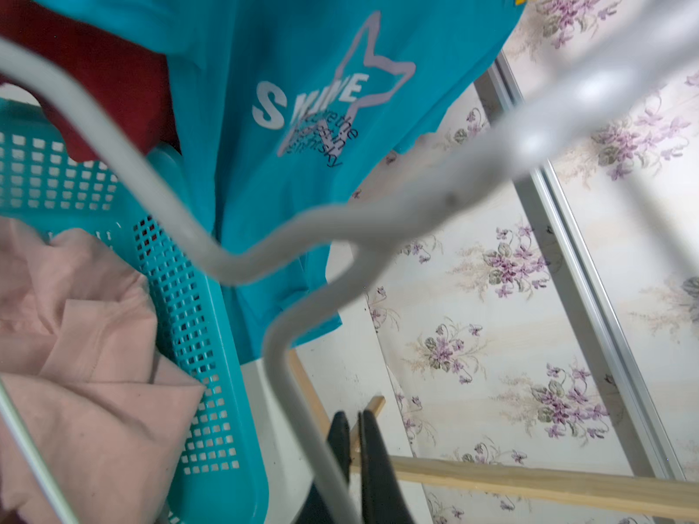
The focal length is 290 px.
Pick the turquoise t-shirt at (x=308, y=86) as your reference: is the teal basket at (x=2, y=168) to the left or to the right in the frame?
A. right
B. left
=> B
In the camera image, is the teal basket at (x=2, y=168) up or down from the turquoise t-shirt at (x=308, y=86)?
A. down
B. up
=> A
